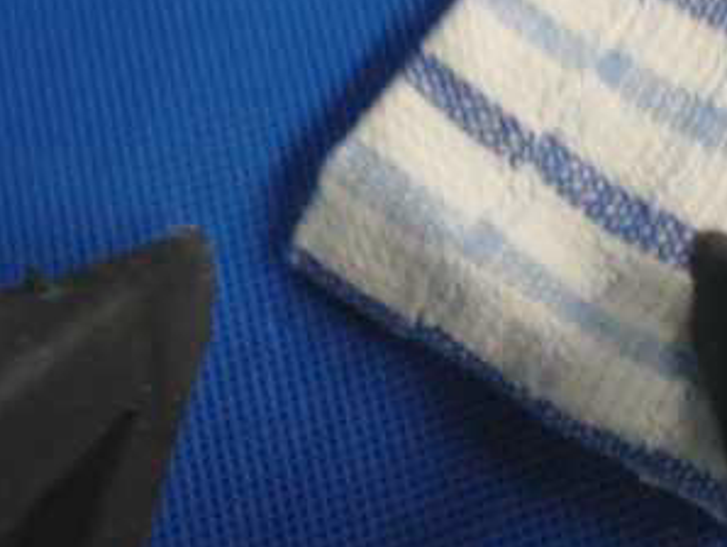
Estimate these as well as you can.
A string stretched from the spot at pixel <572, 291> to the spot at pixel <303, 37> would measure 4 centimetres.
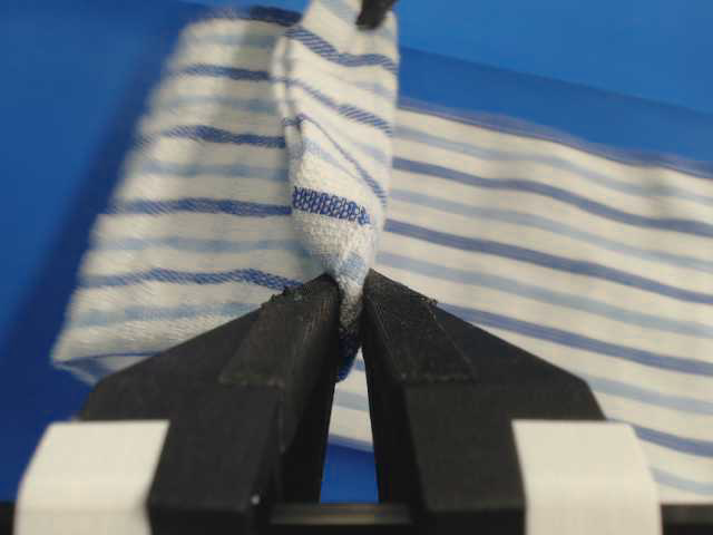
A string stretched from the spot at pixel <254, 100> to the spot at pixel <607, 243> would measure 14 centimetres.
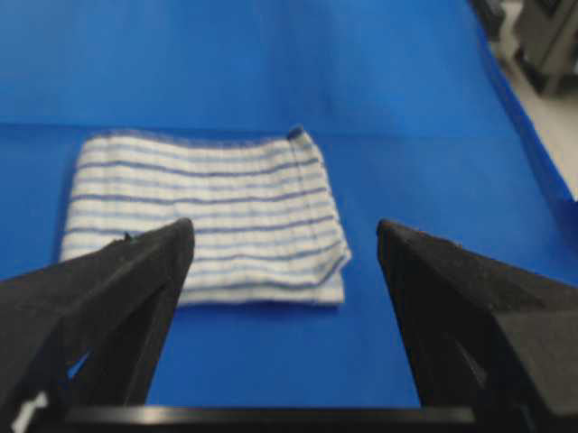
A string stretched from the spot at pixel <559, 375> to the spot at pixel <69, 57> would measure 51 centimetres.
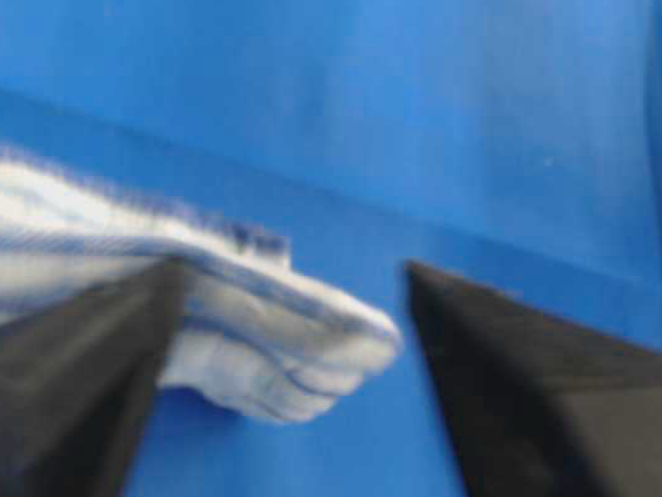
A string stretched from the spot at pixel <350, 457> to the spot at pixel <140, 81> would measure 15 centimetres.
